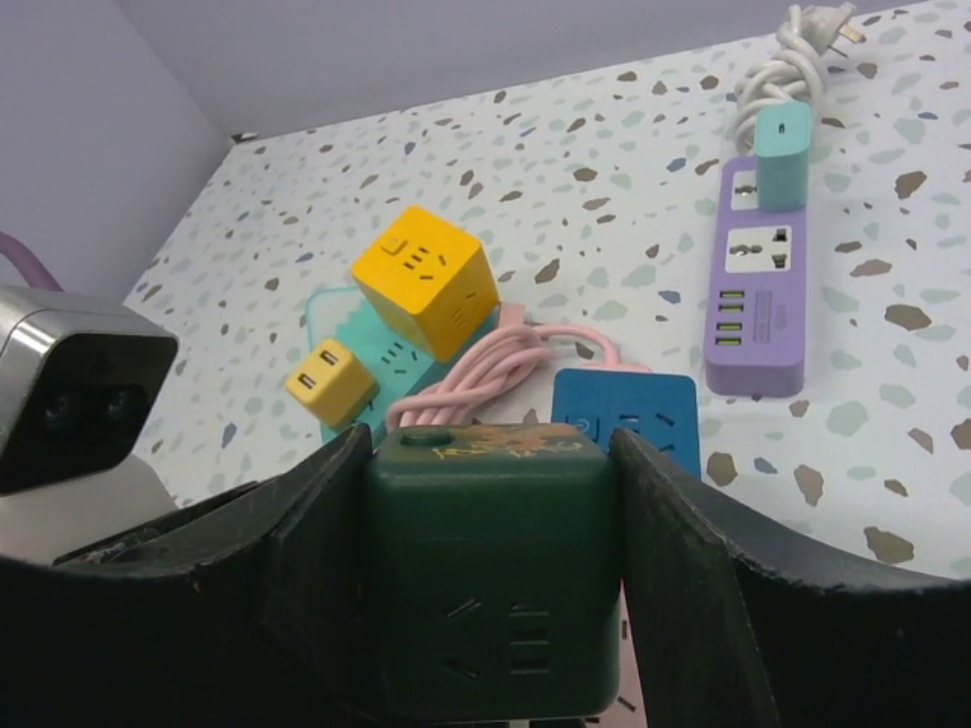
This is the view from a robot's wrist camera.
Which way, left or right in the camera view, would the teal plug block near (783, 125) need to slide to close the horizontal gap with the dark green cube plug near (493, 519)?
a. left
b. right
Answer: a
Suppose the frame gets spun around a half turn. Would the teal plug block near (783, 125) then be to the left or right of the yellow cube near (427, 279)?
a. right
b. left
Answer: b
If the dark green cube plug near (493, 519) were picked up and set down right beside the yellow cube near (427, 279), would it have moved mostly away from the camera or toward the camera?
a. toward the camera
b. away from the camera
Answer: b
Would the yellow cube near (427, 279) lead if the dark green cube plug near (493, 519) and the yellow cube near (427, 279) got reeled in toward the camera together?
a. yes
b. no
Answer: b
Measuring distance in pixels from the image's bottom edge, which of the teal plug block near (783, 125) or the dark green cube plug near (493, 519) is farther?
a. the teal plug block
b. the dark green cube plug
Answer: a
